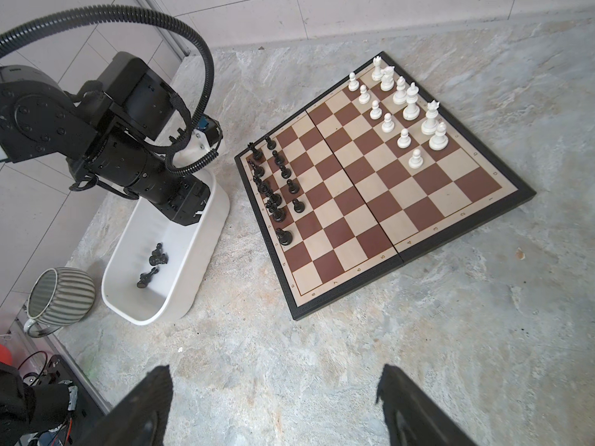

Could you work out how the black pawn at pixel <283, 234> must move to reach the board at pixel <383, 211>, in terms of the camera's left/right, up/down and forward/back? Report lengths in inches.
Right 4.9 in, up 1.0 in, back 1.2 in.
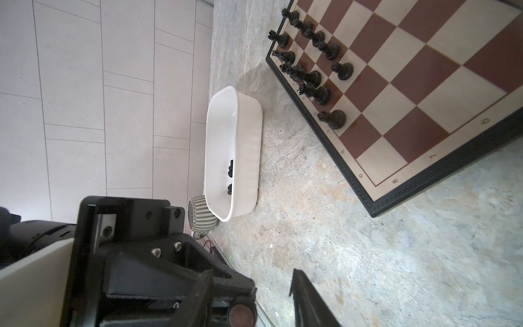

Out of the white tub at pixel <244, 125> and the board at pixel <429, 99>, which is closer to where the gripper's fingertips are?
The board.
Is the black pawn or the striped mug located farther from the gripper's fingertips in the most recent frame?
The striped mug.
